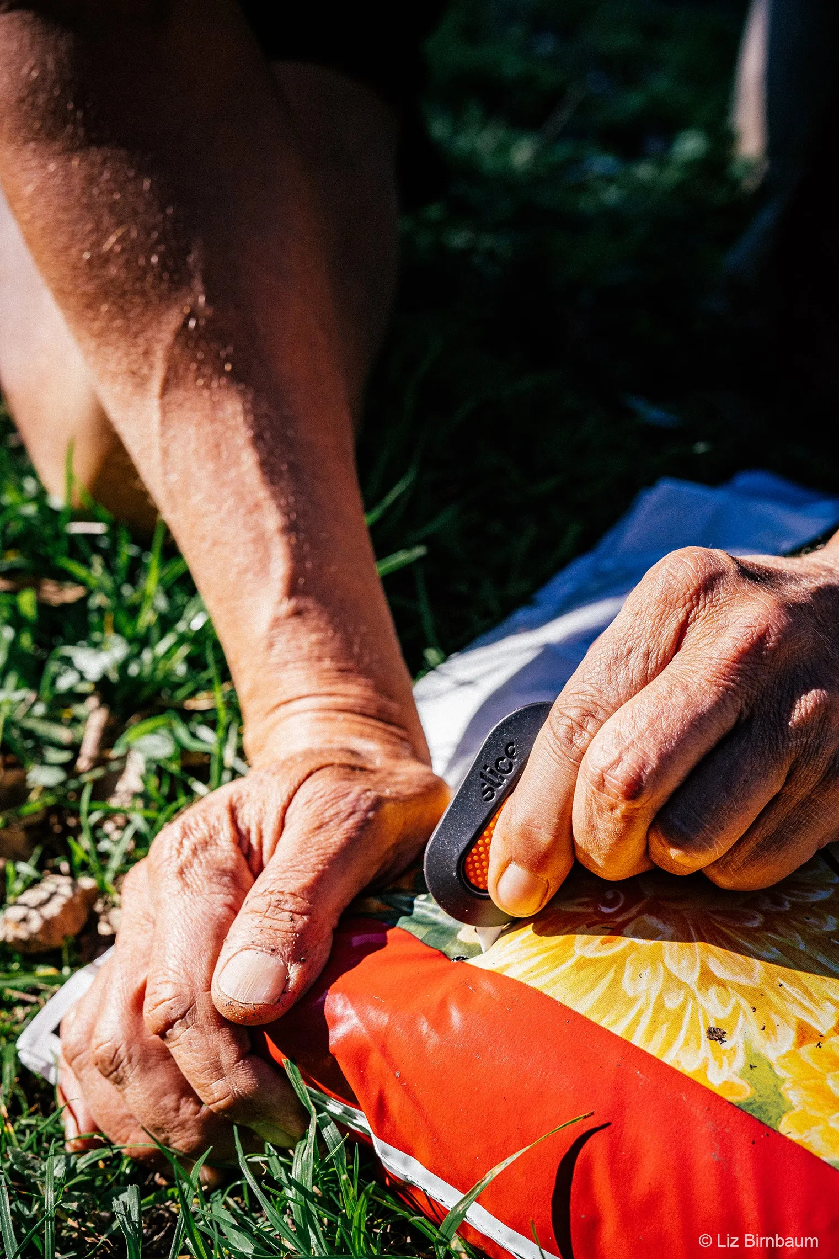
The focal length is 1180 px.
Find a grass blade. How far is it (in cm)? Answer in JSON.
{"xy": [491, 1176], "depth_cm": 27.6}
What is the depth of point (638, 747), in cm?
27.9
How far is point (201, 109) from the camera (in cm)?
39.4
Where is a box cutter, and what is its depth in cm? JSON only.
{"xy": [478, 825], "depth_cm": 30.6}
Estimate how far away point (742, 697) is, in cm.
28.6
